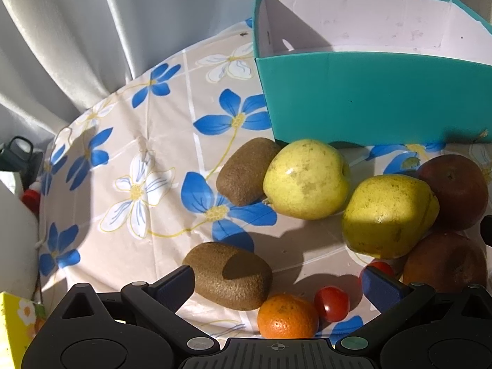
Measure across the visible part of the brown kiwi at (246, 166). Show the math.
Physical size ≈ 6.2 cm
Edge pixels: (233, 203), (258, 137)
Size in pixels = √((258 - 233)² + (203 - 137)²) = 71 px
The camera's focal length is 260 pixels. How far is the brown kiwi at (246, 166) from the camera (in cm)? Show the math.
Depth = focal length · physical size / size in pixels = 260 · 6.2 / 71 = 22.7 cm
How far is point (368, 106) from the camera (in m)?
0.197
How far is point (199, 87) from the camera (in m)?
0.332
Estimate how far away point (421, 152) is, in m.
0.235
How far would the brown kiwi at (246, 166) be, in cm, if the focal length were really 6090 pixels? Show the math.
Depth = focal length · physical size / size in pixels = 6090 · 6.2 / 71 = 531.8 cm
